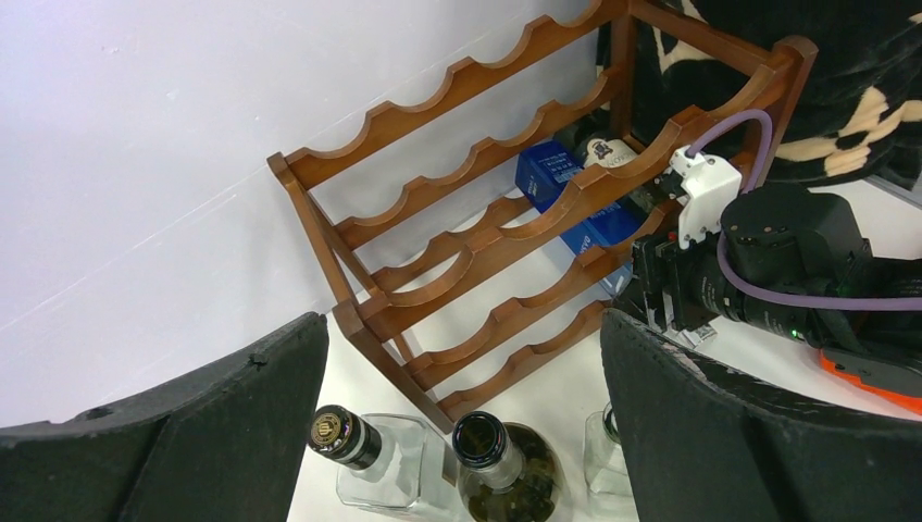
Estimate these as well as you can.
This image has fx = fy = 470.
How far does the wine rack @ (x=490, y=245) lie from the point of view of this shot in millimetres? Format: JSON
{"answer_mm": 341}

How far does the wine bottle @ (x=494, y=445) lie from the point of view of this shot in millimetres? Format: JSON
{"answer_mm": 238}

how far is the wine rack off the gripper centerline, left or right in millimetres? Format: JSON Count right as positive.
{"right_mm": 19}

left/right distance from the fingertips to the wine bottle @ (x=494, y=445)
[millimetres] Format: JSON Positive means right.
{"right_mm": 15}

